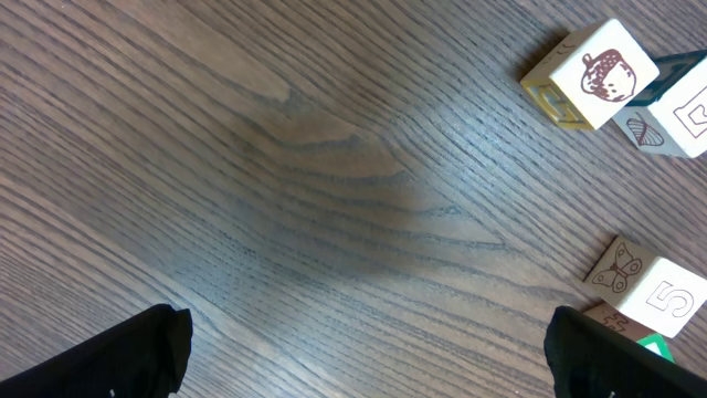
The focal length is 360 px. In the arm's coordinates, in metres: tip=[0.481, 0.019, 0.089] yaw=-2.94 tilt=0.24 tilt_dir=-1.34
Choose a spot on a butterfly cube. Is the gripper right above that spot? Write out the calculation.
Butterfly cube: at (649, 287)
Spot straight below the gripper: (355, 226)
Gap right in the picture: about 0.131 m
Gap up in the picture: about -0.017 m
Picture right, in the arm's axes = (cos(yaw), sin(yaw)) = (cos(-2.94), sin(-2.94)) = (-0.980, -0.200)
Picture up, in the arm's axes = (-sin(yaw), cos(yaw)) = (0.200, -0.980)
Move = gap right * picture right + gap up * picture up = 0.131 * (-0.980, -0.200) + (-0.017) * (0.200, -0.980) = (-0.132, -0.010) m
New position = tip + move = (0.481, 0.019) + (-0.132, -0.010) = (0.349, 0.009) m
Distance to move = sqrt((-0.132)^2 + (-0.010)^2) = 0.132 m
Lined up (within 0.02 m)? 0.132 >= 0.02, so no
